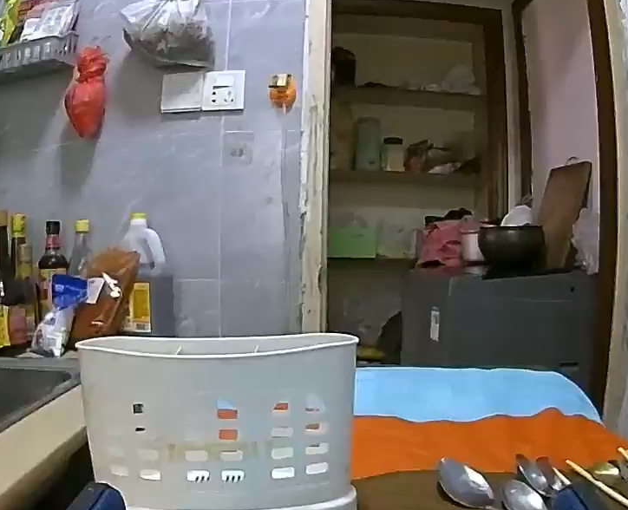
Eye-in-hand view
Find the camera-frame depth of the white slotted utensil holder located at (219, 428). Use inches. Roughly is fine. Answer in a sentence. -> The white slotted utensil holder located at (219, 428) lies at roughly 12 inches from the camera.
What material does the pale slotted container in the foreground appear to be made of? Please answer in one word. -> Plastic
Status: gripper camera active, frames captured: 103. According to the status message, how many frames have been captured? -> The status message reports that 103 frames have been captured.
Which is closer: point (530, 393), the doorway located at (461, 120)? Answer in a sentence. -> Between point (530, 393) and the doorway located at (461, 120), the one more in the foreground is point (530, 393).
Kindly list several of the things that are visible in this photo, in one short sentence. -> Visible items include a slotted container, metal spoons, bottles, a wall socket, shelves and a dark bowl.
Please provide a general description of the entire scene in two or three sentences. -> The photo shows a kitchen area with a pale slotted container in the foreground, beside a surface bearing blue, orange and brown areas with several spoons on it. Bottles and packets stand against a grey tiled wall on the left. On the right, a doorway opens onto shelves holding assorted items and a dark bowl resting on a grey surface.
